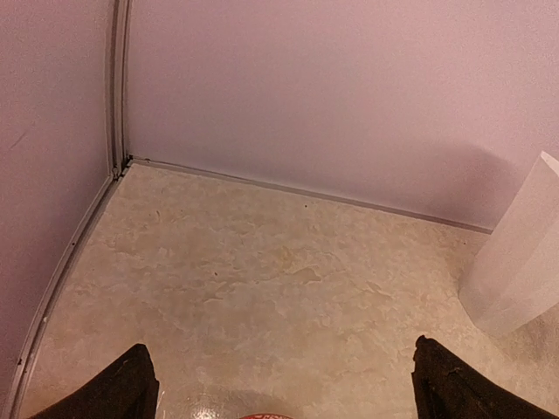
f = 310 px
### Which is the far one, point (26, 154) or point (285, 99)?
point (285, 99)

### Hey, which is nearer the camera, point (258, 324) or point (279, 71)?
point (258, 324)

### Next: point (337, 63) or point (151, 161), which is closer to the camera?
point (337, 63)

### Let me check the distance from point (285, 99) to point (279, 71).
2.0 inches

### What distance is point (407, 30) from the camera at?
16.4 inches

### How far is point (151, 161) to point (258, 324)?
15.7 inches

### Please compute the straight-line distance between point (407, 30) and point (337, 63).
5.2 inches

